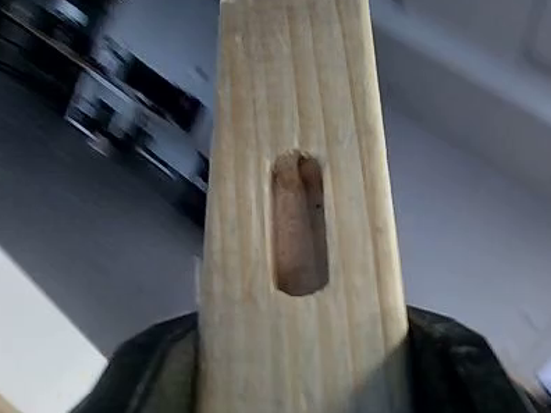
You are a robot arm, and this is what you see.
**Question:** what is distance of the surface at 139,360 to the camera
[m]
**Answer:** 0.068

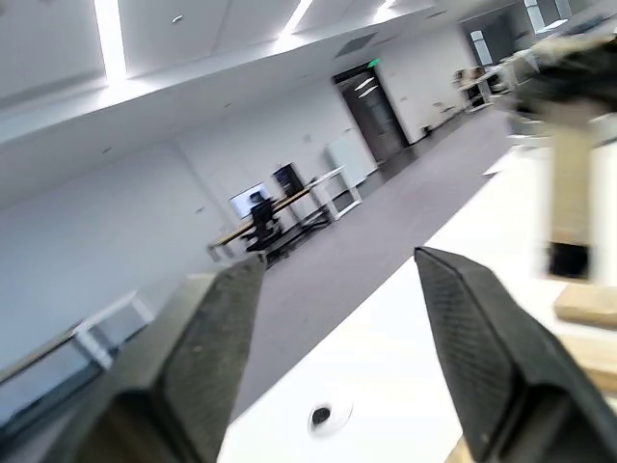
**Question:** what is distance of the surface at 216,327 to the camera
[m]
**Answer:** 0.068

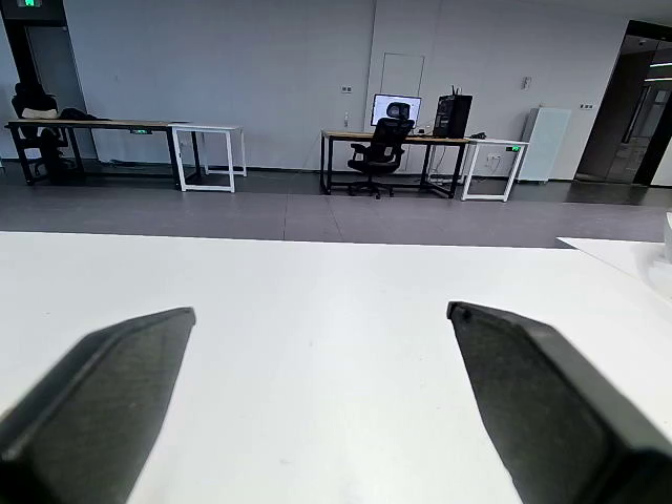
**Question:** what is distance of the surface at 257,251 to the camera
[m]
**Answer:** 0.390

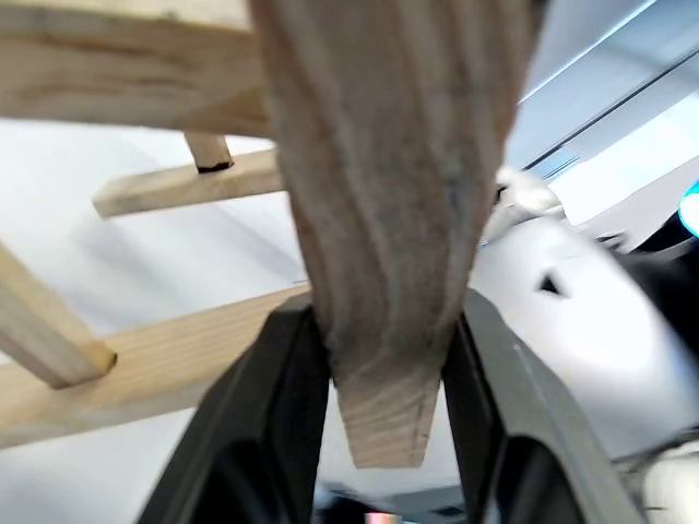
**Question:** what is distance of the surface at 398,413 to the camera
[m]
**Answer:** 0.093

